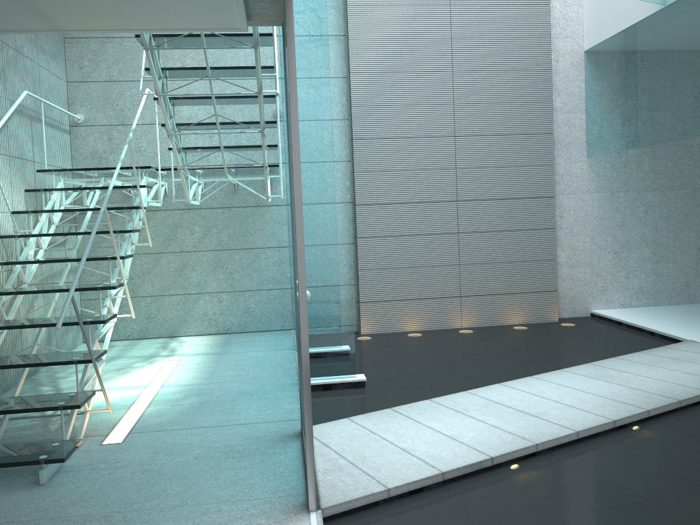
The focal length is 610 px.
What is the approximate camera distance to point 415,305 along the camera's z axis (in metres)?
5.85

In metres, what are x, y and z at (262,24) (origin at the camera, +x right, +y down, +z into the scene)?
(-0.43, -1.07, 2.99)

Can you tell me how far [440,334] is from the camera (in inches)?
223

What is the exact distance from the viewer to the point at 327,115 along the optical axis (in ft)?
13.1

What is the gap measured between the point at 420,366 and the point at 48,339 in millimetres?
2973

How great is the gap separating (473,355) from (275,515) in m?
2.86

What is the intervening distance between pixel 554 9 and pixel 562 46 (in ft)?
1.23

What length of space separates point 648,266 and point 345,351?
12.8ft

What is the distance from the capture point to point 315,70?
3.96 m

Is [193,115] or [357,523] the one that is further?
[193,115]

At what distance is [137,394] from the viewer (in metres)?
3.88

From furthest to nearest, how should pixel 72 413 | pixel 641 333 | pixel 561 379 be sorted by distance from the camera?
pixel 641 333 > pixel 561 379 > pixel 72 413

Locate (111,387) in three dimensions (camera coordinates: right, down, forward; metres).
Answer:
(-1.60, 0.98, 4.07)

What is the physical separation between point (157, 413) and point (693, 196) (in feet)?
18.7

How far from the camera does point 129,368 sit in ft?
15.1

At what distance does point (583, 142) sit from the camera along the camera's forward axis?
20.3 feet

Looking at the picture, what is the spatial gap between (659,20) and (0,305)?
17.3 ft

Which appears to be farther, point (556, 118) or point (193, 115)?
point (556, 118)

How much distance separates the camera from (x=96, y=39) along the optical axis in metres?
5.59

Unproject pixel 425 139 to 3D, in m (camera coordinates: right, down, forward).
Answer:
(0.72, -0.98, 5.81)

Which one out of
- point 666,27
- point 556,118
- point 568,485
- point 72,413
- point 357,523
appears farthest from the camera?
point 556,118

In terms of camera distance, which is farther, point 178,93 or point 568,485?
point 178,93

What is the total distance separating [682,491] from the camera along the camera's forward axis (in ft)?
7.86
